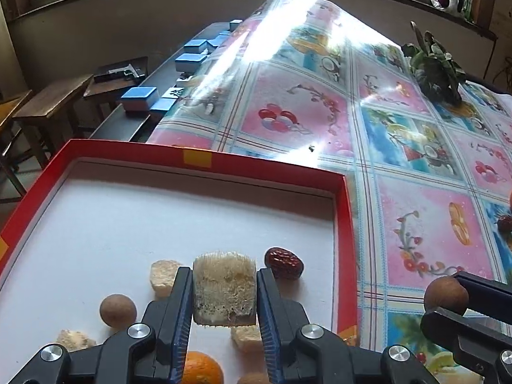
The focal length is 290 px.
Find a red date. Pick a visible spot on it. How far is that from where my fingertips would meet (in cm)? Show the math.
Where the fingertips would meet: pixel (222, 284), depth ≈ 13.1 cm
Red date: pixel (284, 263), depth ≈ 18.6 cm
Ahead = object depth − fingertip depth = 18.6 − 13.1 = 5.5 cm
Right of the fingertips ≈ 4.1 cm
Down from the fingertips ≈ 0.1 cm
Straight-line distance = √(ahead² + right² + down²) = √(5.5² + 4.1² + 0.1²) = 6.9 cm
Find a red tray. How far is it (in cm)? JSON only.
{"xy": [345, 231], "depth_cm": 19.9}
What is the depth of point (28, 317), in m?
0.170
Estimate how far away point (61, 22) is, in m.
1.188
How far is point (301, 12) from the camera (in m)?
0.438
